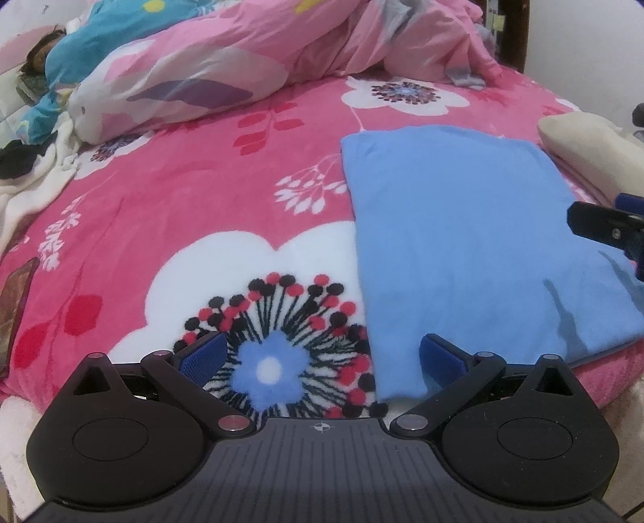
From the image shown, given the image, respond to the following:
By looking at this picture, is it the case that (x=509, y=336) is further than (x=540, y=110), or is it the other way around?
(x=540, y=110)

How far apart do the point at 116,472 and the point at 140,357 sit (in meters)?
0.145

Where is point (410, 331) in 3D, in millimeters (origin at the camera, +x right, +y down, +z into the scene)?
(44, 35, 149)

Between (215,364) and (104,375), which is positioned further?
(215,364)

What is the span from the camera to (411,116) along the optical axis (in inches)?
15.55

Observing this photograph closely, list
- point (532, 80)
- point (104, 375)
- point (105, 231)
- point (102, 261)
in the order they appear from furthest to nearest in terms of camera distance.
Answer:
point (532, 80)
point (105, 231)
point (102, 261)
point (104, 375)

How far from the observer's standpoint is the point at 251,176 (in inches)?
11.81

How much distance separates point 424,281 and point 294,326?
0.079 metres

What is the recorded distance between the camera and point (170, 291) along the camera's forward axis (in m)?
0.195

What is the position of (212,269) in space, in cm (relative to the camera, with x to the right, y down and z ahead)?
(-7.9, 0.4, 20.6)

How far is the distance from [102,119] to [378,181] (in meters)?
0.574

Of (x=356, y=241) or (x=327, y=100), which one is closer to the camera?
(x=356, y=241)

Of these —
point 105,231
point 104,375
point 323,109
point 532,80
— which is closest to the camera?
point 104,375

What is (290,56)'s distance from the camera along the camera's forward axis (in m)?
0.446

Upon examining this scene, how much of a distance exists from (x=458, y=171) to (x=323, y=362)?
0.205m

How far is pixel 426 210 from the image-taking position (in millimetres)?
214

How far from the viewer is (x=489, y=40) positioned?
604 mm

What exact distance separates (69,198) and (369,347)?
491 millimetres

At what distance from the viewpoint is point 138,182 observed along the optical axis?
327 millimetres

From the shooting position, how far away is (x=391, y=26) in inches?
17.63

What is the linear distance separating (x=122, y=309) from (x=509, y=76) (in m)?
1.054

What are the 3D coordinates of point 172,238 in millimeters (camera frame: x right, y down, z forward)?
(-131, -22, 238)

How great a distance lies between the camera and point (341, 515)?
0.037 m
